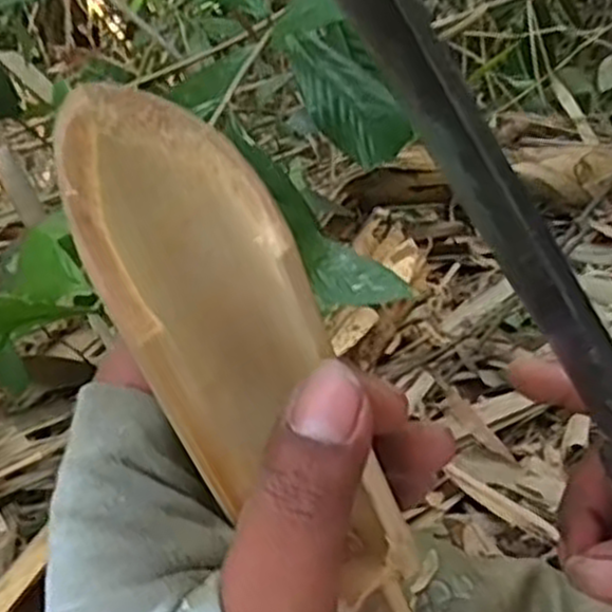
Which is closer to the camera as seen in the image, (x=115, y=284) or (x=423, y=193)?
(x=115, y=284)

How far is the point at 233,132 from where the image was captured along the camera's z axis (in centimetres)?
65.7

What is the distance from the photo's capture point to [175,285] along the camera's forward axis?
0.17m

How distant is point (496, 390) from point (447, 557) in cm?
28.4

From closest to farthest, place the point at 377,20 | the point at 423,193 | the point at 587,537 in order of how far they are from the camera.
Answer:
1. the point at 587,537
2. the point at 423,193
3. the point at 377,20

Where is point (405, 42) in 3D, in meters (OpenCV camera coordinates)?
(0.225, -0.595, 1.973)

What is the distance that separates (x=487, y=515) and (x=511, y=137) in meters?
0.71

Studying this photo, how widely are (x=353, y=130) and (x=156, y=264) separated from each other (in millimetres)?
552

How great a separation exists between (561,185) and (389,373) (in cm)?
47.6

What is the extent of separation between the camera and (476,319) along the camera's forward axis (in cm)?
90.0

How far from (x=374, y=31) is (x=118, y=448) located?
203.0cm

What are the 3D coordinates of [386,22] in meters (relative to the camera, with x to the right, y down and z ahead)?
(0.191, -0.673, 2.076)

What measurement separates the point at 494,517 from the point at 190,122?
627 millimetres

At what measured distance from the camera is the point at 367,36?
207.0 cm

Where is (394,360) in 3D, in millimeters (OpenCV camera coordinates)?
(90, 56, 853)

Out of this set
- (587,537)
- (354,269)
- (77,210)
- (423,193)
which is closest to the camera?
(77,210)

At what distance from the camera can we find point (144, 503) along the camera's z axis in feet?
0.58

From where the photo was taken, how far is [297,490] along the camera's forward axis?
6.66 inches

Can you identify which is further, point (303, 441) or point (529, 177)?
point (529, 177)

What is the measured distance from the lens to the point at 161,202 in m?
0.17

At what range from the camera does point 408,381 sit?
82.3 cm

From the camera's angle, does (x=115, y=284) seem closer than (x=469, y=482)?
Yes

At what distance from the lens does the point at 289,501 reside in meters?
0.17
